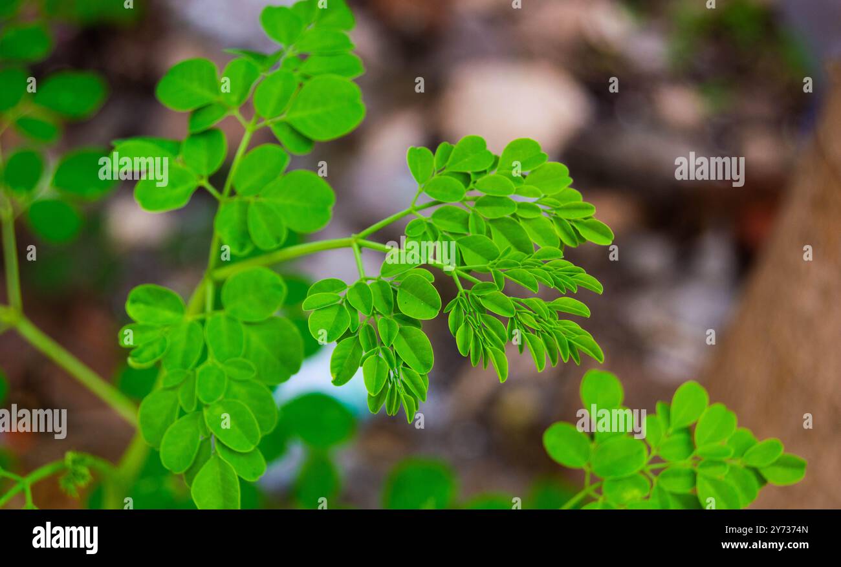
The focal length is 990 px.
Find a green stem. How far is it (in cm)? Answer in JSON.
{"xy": [296, 254], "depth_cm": 24.0}
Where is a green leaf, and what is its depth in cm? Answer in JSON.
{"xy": [327, 108], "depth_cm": 24.3}
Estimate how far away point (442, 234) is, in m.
0.23
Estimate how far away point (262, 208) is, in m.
0.24
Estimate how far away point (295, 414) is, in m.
0.33
